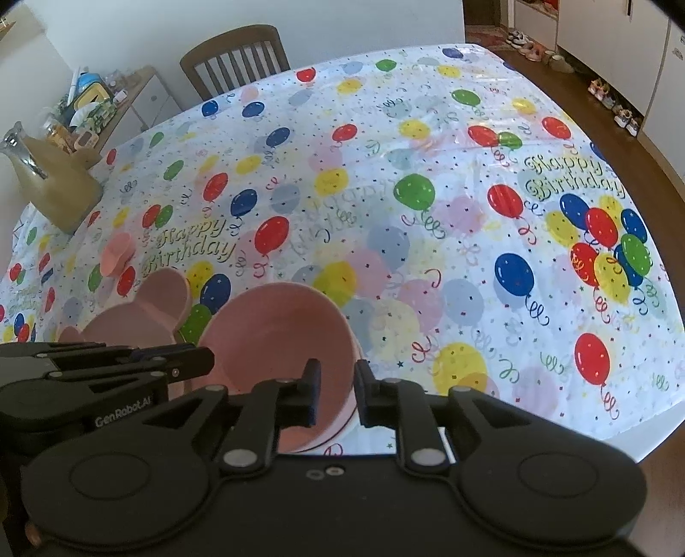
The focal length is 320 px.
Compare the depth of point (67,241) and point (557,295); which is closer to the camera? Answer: Point (557,295)
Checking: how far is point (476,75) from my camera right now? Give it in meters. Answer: 0.415 metres
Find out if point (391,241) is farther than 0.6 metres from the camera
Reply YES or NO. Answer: NO
